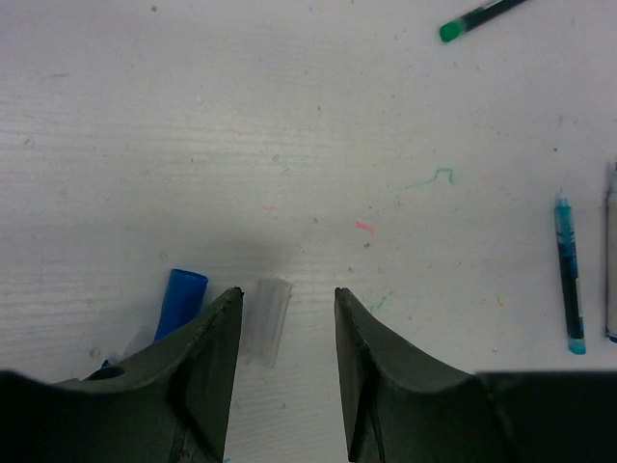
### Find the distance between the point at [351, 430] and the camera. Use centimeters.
9.8 centimeters

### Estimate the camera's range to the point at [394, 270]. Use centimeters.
20.9 centimeters

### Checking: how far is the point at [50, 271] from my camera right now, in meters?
0.145 meters

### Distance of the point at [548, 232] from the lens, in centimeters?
25.6 centimeters

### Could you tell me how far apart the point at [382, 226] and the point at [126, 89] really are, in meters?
0.136 meters

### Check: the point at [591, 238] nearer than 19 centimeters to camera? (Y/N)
N

